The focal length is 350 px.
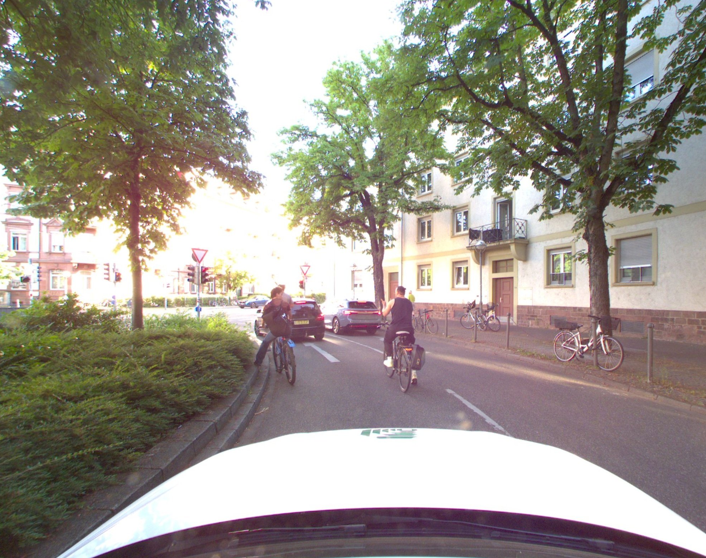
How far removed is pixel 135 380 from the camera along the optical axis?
3720 millimetres

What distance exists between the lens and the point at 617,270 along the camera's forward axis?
37.3ft

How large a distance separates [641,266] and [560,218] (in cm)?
380

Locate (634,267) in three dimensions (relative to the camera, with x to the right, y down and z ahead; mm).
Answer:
(9581, -408, 10907)

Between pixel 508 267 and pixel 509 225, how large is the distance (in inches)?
88.6

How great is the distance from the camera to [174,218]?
35.6 ft

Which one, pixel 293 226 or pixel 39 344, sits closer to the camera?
pixel 39 344

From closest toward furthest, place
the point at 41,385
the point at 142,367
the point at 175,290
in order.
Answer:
the point at 41,385
the point at 142,367
the point at 175,290

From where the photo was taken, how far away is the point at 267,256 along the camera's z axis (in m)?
65.0

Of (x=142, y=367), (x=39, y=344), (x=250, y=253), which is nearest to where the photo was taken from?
(x=142, y=367)

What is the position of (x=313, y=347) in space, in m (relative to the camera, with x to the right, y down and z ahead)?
(-1.16, 2.11, 10.77)

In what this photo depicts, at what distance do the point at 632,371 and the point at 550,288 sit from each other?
336 inches

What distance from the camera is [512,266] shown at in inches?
627

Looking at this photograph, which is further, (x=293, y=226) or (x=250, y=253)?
(x=250, y=253)

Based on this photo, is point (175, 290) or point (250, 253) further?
point (250, 253)

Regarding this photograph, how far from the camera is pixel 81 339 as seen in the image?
5.32 metres

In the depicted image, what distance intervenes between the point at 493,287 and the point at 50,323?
54.3ft

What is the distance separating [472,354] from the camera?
906 cm

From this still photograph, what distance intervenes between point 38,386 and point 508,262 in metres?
17.5

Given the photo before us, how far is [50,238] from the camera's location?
124 ft

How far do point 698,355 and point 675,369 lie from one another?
223cm

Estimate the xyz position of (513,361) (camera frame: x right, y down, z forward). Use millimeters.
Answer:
(3893, 1966, 7893)

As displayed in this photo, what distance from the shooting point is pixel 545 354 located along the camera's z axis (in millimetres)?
8243
